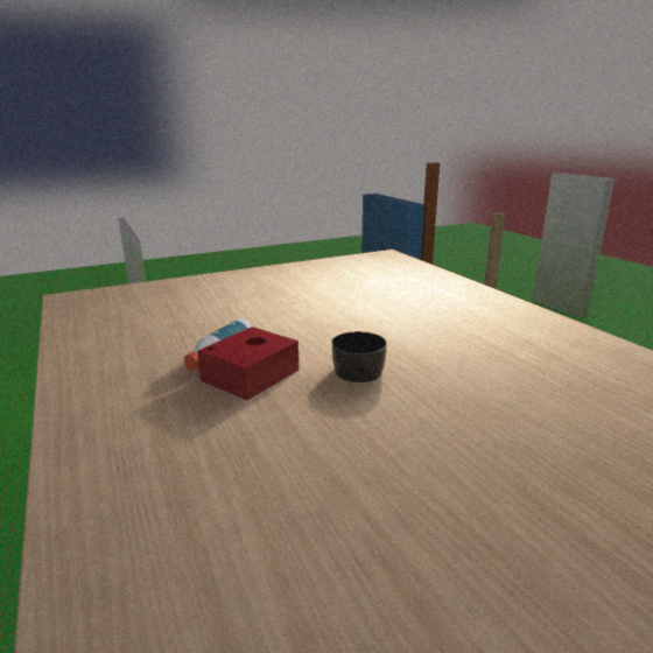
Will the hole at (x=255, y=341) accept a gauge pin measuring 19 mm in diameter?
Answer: yes
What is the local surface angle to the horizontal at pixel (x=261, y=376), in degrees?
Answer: 90°
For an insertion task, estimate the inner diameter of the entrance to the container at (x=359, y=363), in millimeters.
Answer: 91 mm
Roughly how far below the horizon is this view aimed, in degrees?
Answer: 22°
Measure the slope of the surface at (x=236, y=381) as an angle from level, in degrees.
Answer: 90°
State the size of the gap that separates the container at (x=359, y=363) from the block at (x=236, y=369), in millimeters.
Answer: 57 mm
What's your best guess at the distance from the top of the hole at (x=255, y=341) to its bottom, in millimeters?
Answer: 9 mm
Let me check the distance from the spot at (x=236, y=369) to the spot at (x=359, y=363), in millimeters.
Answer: 198 mm
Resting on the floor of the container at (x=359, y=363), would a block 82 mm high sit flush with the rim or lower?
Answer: no
